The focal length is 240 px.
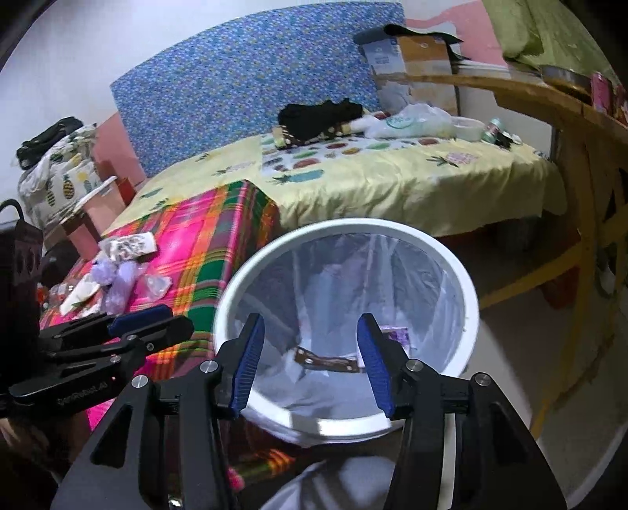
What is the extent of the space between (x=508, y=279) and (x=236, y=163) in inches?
48.98

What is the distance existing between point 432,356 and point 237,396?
21.3cm

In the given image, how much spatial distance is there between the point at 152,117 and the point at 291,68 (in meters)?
0.91

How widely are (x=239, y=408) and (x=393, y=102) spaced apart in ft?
4.54

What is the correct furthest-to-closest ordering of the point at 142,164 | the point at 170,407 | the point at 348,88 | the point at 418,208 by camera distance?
the point at 142,164 → the point at 348,88 → the point at 418,208 → the point at 170,407

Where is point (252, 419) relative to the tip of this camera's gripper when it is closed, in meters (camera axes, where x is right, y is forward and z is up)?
(-0.042, 0.016, -0.079)

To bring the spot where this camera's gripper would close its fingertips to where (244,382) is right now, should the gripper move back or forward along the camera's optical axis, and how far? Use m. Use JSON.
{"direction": "back", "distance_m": 0.054}

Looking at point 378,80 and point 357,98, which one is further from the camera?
point 357,98

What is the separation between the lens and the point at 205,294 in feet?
0.82

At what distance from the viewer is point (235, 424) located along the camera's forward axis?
0.18 m

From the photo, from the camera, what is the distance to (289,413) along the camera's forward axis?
5.33 inches

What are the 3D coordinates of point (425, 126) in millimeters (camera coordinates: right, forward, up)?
(460, 755, 528)

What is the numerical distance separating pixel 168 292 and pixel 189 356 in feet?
0.38

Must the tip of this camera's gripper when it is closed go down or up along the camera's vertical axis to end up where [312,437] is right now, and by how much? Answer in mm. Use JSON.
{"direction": "down", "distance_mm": 73}

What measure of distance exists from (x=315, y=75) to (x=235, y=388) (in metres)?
1.50

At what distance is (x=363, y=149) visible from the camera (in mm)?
778

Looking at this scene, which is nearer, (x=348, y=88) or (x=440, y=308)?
(x=440, y=308)

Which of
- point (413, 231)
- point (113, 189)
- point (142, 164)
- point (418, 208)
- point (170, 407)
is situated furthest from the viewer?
point (142, 164)

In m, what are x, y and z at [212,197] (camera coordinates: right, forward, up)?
(-0.208, 0.480, 0.137)

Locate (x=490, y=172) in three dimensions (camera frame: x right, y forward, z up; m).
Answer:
(0.515, 0.502, 0.251)

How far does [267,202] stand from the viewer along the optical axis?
0.54 metres

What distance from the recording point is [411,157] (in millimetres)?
645

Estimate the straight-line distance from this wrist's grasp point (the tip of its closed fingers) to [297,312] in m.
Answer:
0.21

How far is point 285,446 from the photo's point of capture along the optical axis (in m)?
0.19

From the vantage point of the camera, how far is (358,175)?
0.60 meters

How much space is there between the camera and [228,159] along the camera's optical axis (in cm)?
109.3
